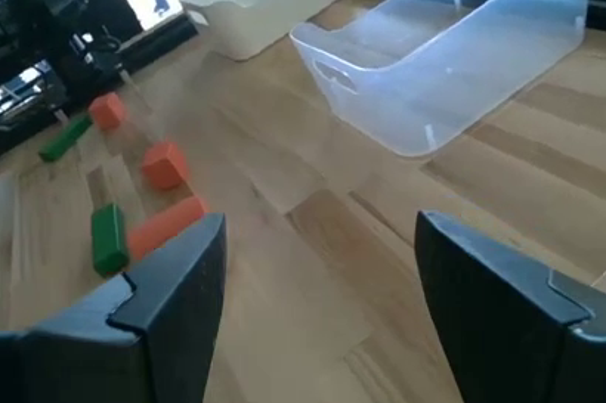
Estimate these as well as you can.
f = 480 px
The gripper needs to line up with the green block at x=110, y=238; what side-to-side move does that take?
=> Left 5.8 inches.
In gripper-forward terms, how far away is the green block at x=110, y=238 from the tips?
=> Around 9.4 inches.
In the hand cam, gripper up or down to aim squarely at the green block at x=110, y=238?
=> Down.
